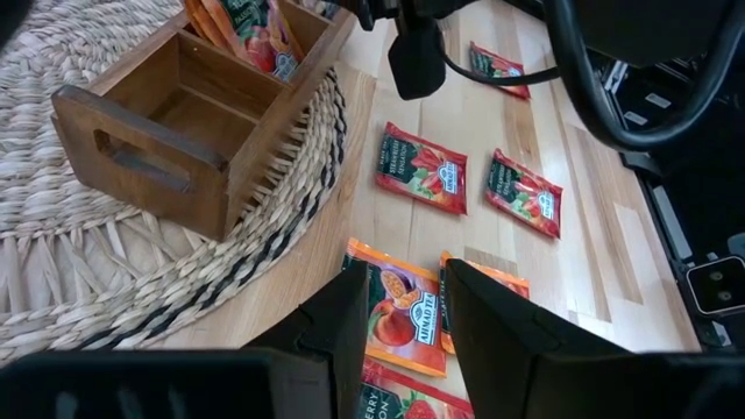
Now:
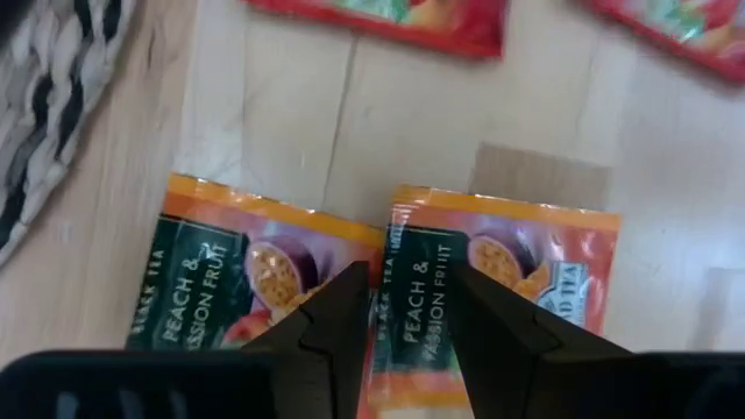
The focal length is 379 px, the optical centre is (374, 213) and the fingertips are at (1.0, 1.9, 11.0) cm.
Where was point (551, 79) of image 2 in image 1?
[485, 227]
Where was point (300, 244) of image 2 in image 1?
[402, 274]
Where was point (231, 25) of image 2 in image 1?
[369, 191]
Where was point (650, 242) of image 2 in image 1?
[541, 296]
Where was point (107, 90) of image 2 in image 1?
[324, 205]
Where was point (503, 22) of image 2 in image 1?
[465, 205]
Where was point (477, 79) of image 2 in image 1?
[459, 223]
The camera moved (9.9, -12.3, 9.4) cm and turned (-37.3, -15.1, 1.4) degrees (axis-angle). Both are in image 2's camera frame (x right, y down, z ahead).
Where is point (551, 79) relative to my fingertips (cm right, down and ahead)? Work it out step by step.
Match in image 1: (485, 227)
Lens distortion: small
Without the rotation = (485, 227) rotated by (37.3, 15.1, -1.4) degrees = (652, -82)
Parallax in y = -82 - 79 = -161 px
Pixels from centre = -82 - 213 = -295 px
Depth = (focal length * move down - pixels from centre * move ahead) / parallax = (379 * (-12.3) - (-295) * 9.4) / (-161) = (-4661.7 - (-2773)) / (-161) = -1888.7 / (-161) = 11.7 cm
Right of the camera = (x - centre x) * depth / focal length = (551 - 374) * 11.7 / 379 = 5.5 cm
Down from the camera = (y - centre y) * depth / focal length = (79 - 213) * 11.7 / 379 = -4.1 cm
Offset = (right, down, depth) - fingertips = (5.5, -4.1, 11.7) - (1.0, 1.9, 11.0) = (4.5, -6.0, 0.7) cm
Would the fingertips close on that exact spot? no
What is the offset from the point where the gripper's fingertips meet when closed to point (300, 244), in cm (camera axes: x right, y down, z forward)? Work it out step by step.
Match in image 1: (402, 274)
Lens distortion: small
Without the rotation = (402, 274) rotated by (37.3, 15.1, -1.4) degrees = (520, 1)
Parallax in y = 1 - 244 = -243 px
Pixels from centre = 1 - 213 = -212 px
Depth = (focal length * move down - pixels from centre * move ahead) / parallax = (379 * (-12.3) - (-212) * 9.4) / (-243) = (-4661.7 - (-1992.8)) / (-243) = -2668.9 / (-243) = 11.0 cm
Right of the camera = (x - centre x) * depth / focal length = (300 - 374) * 11.0 / 379 = -2.1 cm
Down from the camera = (y - centre y) * depth / focal length = (244 - 213) * 11.0 / 379 = 0.9 cm
Offset = (right, down, depth) - fingertips = (-2.1, 0.9, 11.0) - (1.0, 1.9, 11.0) = (-3.1, -1.0, 0.0) cm
Would the fingertips close on that exact spot? maybe
